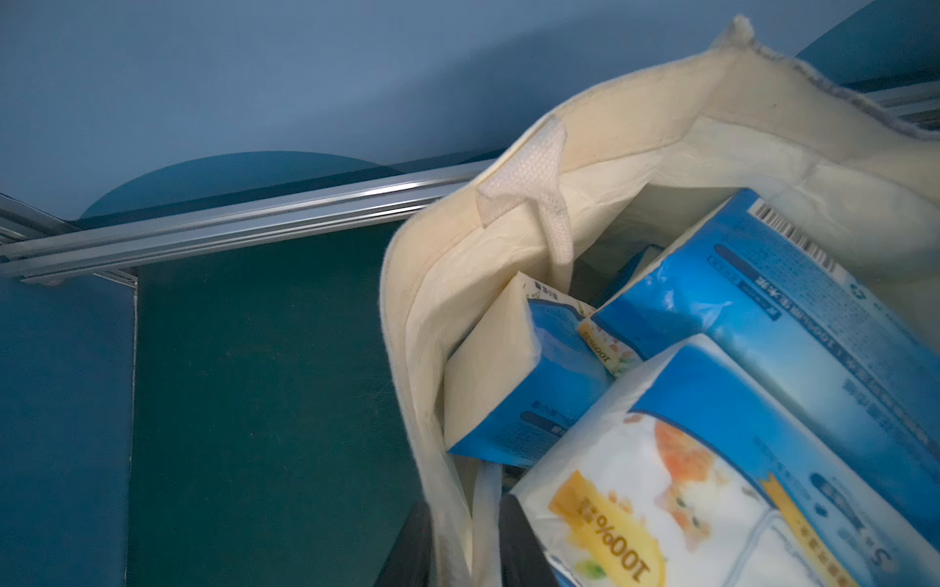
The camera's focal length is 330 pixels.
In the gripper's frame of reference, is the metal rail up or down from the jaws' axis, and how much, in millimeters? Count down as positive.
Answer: -8
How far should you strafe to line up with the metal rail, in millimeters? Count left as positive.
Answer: 258
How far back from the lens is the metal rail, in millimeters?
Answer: 359
